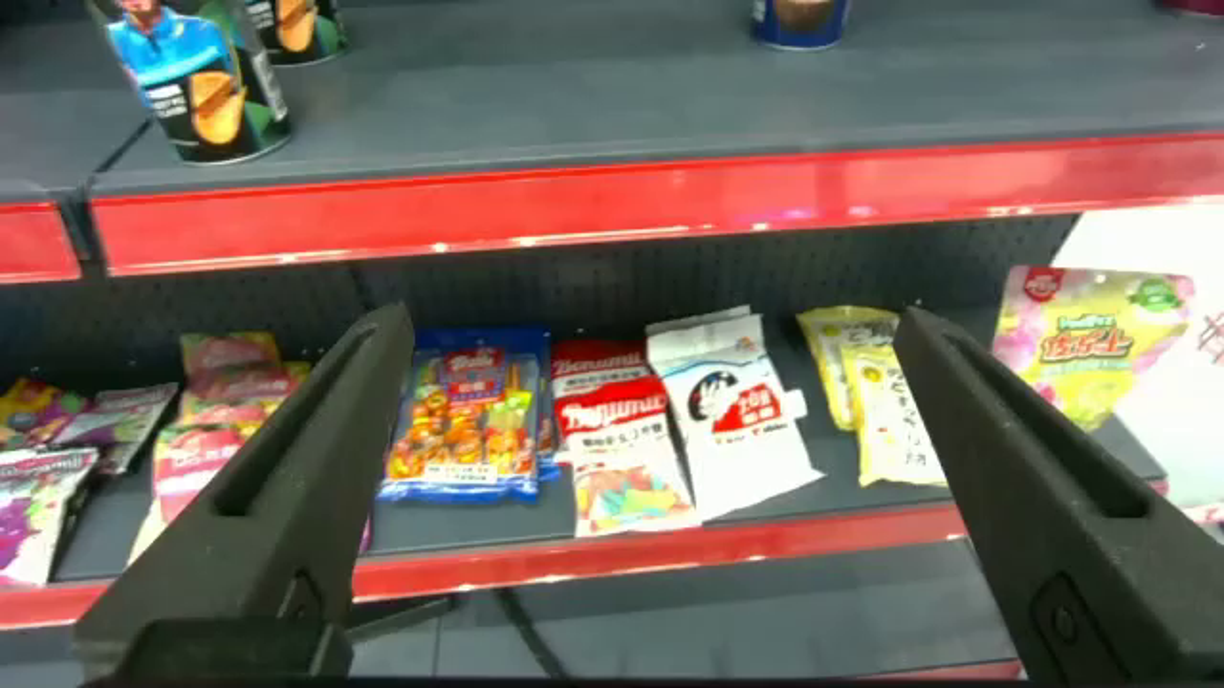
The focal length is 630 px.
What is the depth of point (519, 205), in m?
0.333
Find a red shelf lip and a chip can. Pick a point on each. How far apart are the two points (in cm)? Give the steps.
Red shelf lip: at (521, 209), depth ≈ 33.4 cm
Chip can: at (184, 41), depth ≈ 29.9 cm
Difference across the image ≈ 17.3 cm
Depth difference = 33.4 − 29.9 = 3.5 cm
Distance = √(difference across the image² + depth difference²) = √(17.3² + 3.5²) = 17.7 cm
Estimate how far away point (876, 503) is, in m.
0.658
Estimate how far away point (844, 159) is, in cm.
33.9
